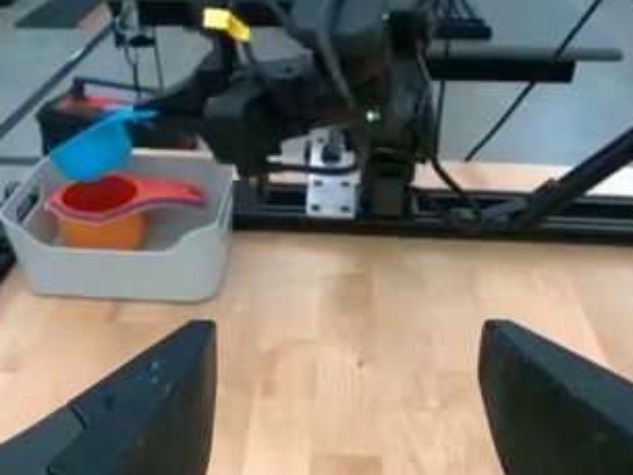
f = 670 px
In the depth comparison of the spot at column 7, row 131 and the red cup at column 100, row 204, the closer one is the red cup at column 100, row 204.
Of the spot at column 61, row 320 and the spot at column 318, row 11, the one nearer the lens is the spot at column 318, row 11.
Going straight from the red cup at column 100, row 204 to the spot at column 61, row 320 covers 12.8 centimetres.
